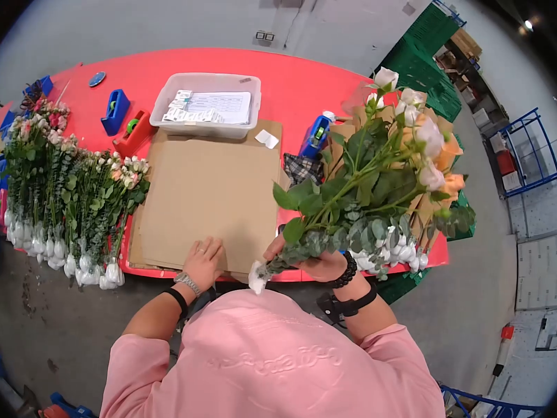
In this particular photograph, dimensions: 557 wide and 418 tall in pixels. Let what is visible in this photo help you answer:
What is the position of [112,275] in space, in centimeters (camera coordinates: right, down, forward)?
(-56.1, 21.6, 53.7)

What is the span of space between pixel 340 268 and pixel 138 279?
4.778ft

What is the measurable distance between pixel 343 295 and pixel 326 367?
0.188 m

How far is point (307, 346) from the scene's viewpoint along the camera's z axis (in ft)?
0.829

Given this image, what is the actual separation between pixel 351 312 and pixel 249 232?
15.62 inches

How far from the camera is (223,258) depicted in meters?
0.600

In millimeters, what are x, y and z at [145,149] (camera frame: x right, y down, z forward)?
(-554, -253, 750)

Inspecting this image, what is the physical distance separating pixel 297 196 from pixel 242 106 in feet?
2.304

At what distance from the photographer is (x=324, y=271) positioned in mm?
342

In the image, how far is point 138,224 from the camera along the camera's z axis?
2.111 feet

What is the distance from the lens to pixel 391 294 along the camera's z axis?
4.874ft

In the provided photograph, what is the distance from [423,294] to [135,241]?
2418 mm

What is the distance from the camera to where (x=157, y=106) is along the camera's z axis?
2.171 feet

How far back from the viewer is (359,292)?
371mm

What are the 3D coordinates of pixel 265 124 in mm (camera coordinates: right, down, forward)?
(-56, -358, 864)

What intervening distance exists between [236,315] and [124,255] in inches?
22.50

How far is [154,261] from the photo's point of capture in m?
0.627

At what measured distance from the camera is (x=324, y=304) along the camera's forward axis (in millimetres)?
414
